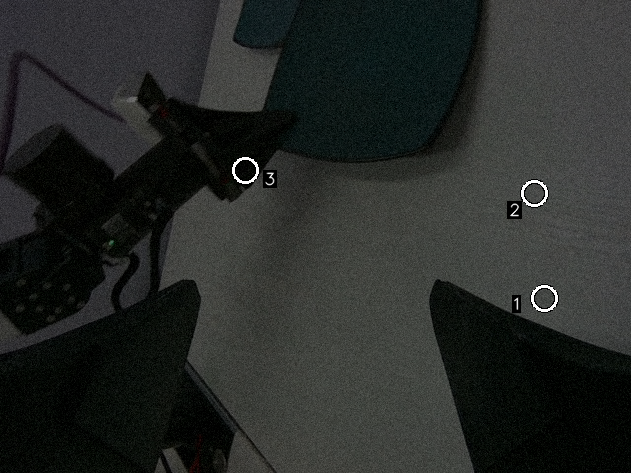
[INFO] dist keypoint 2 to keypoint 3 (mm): 235
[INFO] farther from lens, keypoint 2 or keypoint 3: keypoint 3
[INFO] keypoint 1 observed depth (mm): 230
